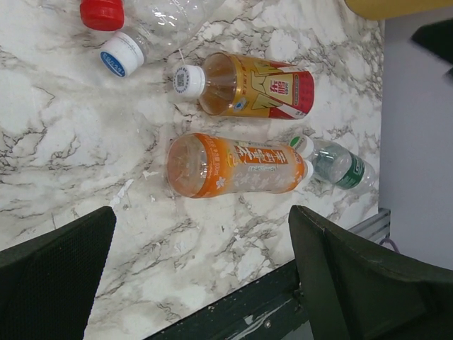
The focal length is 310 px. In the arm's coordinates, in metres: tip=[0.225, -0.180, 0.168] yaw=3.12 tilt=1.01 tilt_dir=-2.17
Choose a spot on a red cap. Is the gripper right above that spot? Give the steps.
Red cap: at (107, 20)
Spot straight below the gripper: (84, 182)
Error right in the picture ≈ 0.007 m
Error up in the picture ≈ 0.127 m
Picture right, in the arm's axes = (cos(yaw), sin(yaw)) = (cos(3.12), sin(3.12)) = (-1.000, 0.022)
Picture up, in the arm's axes = (-sin(yaw), cos(yaw)) = (-0.022, -1.000)
Move = error right × picture right + error up × picture up = 0.007 × (-1.000, 0.022) + 0.127 × (-0.022, -1.000) = (-0.010, -0.127) m
Goal = tip + move = (0.225, -0.180) + (-0.010, -0.127) = (0.215, -0.307) m
Length of the move = √((-0.010)² + (-0.127)²) = 0.127 m
Lined up (within 0.02 m)? 0.127 ≥ 0.02, so no
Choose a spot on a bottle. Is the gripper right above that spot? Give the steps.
Bottle: at (218, 166)
Spot straight below the gripper: (84, 182)
Error right in the picture ≈ 0.101 m
Error up in the picture ≈ 0.013 m
Picture right, in the arm's axes = (cos(yaw), sin(yaw)) = (cos(3.12), sin(3.12)) = (-1.000, 0.022)
Picture up, in the arm's axes = (-sin(yaw), cos(yaw)) = (-0.022, -1.000)
Move = error right × picture right + error up × picture up = 0.101 × (-1.000, 0.022) + 0.013 × (-0.022, -1.000) = (-0.101, -0.011) m
Goal = tip + move = (0.225, -0.180) + (-0.101, -0.011) = (0.124, -0.191) m
Length of the move = √((-0.101)² + (-0.011)²) = 0.102 m
Lined up (within 0.02 m)? 0.102 ≥ 0.02, so no
